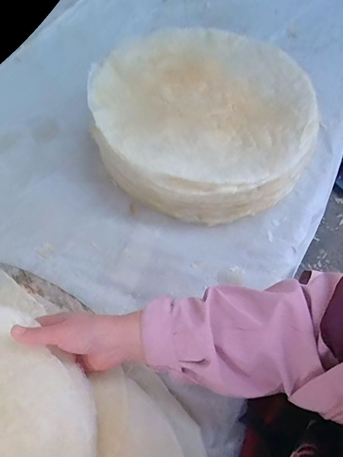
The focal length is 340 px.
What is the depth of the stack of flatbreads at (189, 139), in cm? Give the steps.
Endpoints: (92, 127), (318, 126)
Actual size ≈ 39.0 cm
Size in pixels = √((318 - 92)² + (127 - 126)²) = 226 px
Distance from the camera = focal length · actual size / size in pixels = 340 · 39.0 / 226 = 58.7 cm
